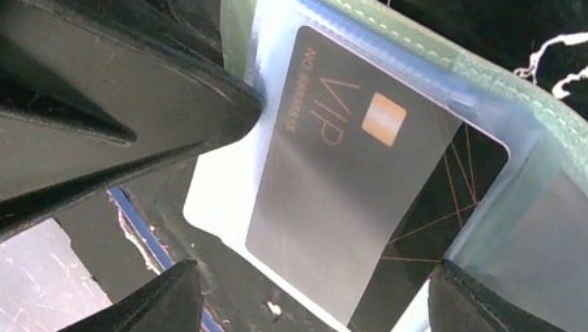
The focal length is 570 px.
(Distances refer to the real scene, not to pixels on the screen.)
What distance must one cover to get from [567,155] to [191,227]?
0.446 feet

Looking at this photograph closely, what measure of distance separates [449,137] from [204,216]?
3.78 inches

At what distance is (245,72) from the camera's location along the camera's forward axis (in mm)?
151

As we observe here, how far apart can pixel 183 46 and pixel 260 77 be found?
2.5 cm

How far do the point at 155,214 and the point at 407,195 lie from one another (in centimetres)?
11.4

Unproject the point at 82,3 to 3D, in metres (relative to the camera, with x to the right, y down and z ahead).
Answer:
(-0.036, -0.028, 0.100)

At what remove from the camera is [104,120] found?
0.12 metres

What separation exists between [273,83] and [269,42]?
1.1 centimetres

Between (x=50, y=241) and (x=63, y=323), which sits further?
(x=63, y=323)

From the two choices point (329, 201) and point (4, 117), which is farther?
point (329, 201)

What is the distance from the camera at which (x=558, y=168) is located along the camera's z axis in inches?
4.53

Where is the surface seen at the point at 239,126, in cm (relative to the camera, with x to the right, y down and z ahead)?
(-1.4, -1.0, 14.6)

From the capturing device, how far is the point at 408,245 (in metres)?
0.14

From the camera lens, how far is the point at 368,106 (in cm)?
13.2

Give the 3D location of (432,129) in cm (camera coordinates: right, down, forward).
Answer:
(3.1, -0.8, 12.5)

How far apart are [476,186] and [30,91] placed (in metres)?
0.09

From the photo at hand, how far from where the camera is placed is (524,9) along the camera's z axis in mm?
110

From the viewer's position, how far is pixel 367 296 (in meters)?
0.16

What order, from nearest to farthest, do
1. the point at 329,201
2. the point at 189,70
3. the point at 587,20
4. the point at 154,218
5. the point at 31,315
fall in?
the point at 587,20 < the point at 189,70 < the point at 329,201 < the point at 154,218 < the point at 31,315

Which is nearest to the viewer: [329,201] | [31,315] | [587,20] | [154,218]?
[587,20]

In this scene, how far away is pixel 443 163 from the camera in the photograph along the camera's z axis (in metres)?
0.13

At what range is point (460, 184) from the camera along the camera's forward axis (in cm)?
12.6

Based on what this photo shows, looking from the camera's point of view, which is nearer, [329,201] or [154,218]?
[329,201]
